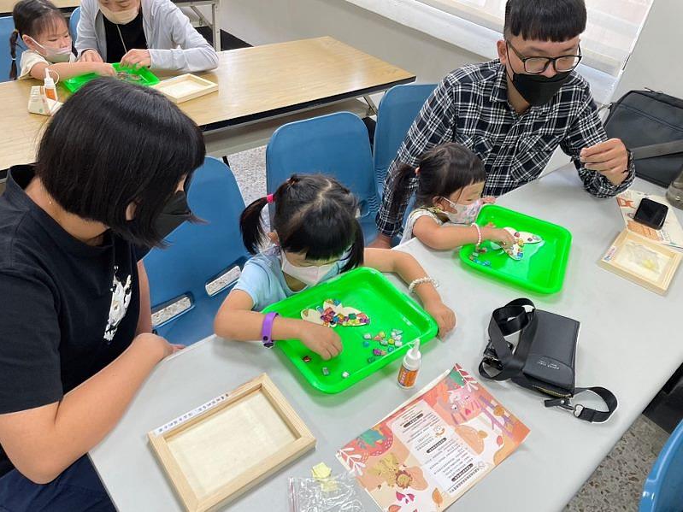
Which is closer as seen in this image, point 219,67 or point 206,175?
point 206,175

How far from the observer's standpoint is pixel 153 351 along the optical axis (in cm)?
86

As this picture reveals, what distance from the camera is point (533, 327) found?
38.6 inches

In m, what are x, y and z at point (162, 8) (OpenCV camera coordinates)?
(-0.84, -1.16, 2.19)

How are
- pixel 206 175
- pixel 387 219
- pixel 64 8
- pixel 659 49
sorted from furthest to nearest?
pixel 64 8
pixel 659 49
pixel 387 219
pixel 206 175

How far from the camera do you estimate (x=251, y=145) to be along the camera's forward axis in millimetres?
2011

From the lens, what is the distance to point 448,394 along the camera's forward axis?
0.88m

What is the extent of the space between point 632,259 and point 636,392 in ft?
1.58

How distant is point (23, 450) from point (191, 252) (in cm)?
70

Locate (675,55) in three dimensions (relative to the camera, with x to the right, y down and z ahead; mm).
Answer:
(1420, -854, 1987)

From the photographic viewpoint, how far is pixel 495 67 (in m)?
1.49

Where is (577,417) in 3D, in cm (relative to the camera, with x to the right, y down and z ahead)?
(44, 30, 86)

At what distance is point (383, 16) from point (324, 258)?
8.96ft

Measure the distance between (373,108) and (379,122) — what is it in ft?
1.92

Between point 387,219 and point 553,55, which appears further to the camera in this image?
point 387,219

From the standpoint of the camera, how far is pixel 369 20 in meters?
3.30

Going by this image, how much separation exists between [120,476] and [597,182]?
1.52m

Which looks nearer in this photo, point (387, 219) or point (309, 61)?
point (387, 219)

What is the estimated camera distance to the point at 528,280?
1158mm

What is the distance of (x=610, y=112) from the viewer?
182 centimetres

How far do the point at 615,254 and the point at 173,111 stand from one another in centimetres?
117

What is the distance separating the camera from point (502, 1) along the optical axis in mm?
2491

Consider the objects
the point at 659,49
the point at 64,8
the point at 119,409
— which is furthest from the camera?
the point at 64,8
